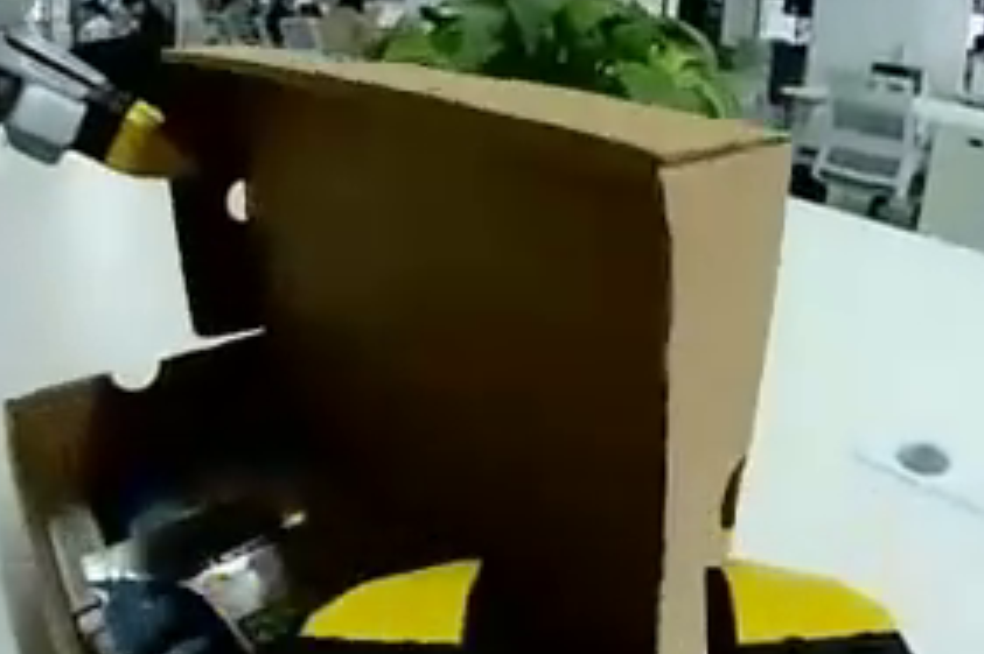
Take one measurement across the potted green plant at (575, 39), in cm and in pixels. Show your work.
Real size ≈ 29.8 cm
Endpoints: (425, 14), (718, 64)
Size in pixels = √((718 − 425)² + (64 − 14)²) = 297 px
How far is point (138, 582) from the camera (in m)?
0.214
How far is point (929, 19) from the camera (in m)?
4.852
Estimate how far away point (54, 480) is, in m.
0.284
